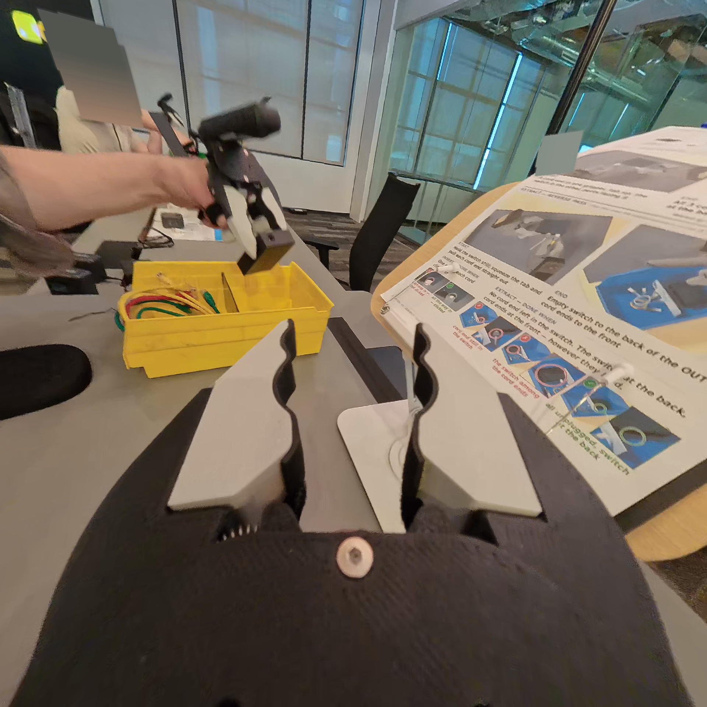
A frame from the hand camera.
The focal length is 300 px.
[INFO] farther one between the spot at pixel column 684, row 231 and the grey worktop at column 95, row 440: The grey worktop at column 95, row 440
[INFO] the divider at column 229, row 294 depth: 53 cm
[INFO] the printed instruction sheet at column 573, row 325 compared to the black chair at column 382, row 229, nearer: The printed instruction sheet
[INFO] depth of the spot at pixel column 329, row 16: 386 cm
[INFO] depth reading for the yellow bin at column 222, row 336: 43 cm
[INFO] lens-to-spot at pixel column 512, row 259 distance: 29 cm
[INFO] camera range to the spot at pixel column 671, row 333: 19 cm
